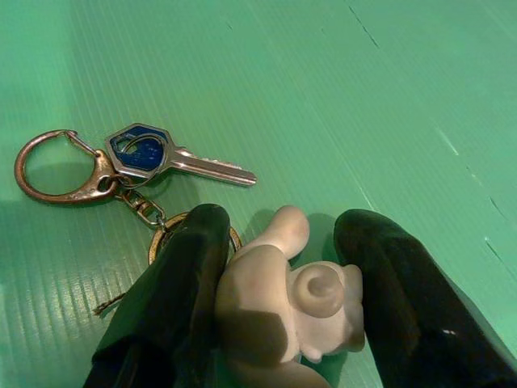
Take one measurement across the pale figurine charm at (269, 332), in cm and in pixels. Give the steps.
True span: about 3.6 cm
Edge pixels: (232, 371), (337, 264)
Span in the image = sqrt((337 - 232)^2 + (371 - 264)^2) = 150 px
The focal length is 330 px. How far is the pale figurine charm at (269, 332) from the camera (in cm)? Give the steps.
Depth = focal length * true span / span in the image = 330 * 3.6 / 150 = 7.9 cm
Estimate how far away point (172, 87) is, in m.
0.136
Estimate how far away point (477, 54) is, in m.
0.174
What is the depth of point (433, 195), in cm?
13.2
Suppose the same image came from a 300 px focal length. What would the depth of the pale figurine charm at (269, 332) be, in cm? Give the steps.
Depth = focal length * true span / span in the image = 300 * 3.6 / 150 = 7.2 cm
